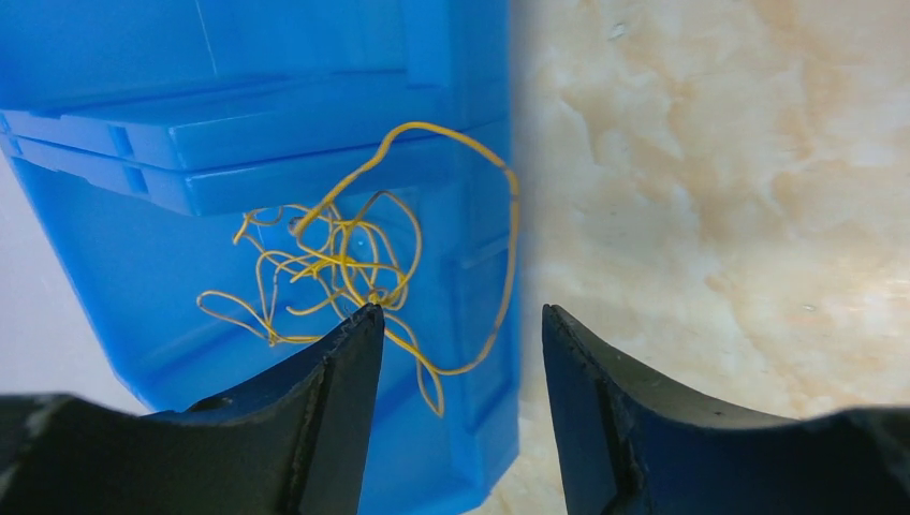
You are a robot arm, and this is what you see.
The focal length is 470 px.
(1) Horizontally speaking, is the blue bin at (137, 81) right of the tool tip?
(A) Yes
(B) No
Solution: B
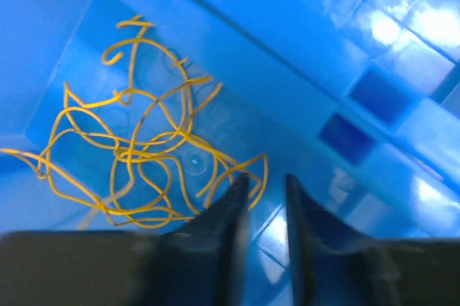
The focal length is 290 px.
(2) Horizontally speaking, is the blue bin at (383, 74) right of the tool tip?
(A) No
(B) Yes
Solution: B
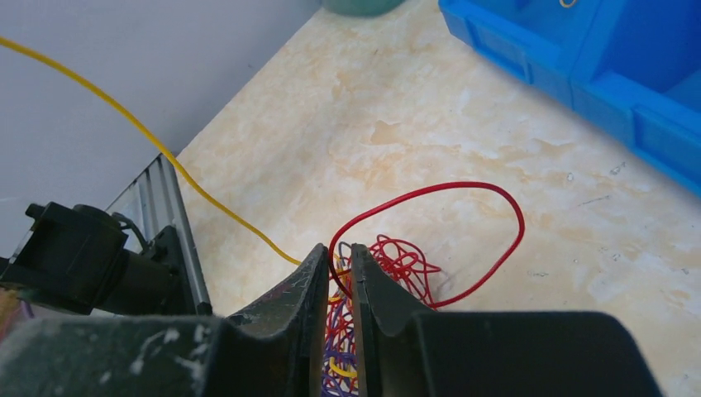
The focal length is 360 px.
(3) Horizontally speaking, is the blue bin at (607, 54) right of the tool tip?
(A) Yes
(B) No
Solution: A
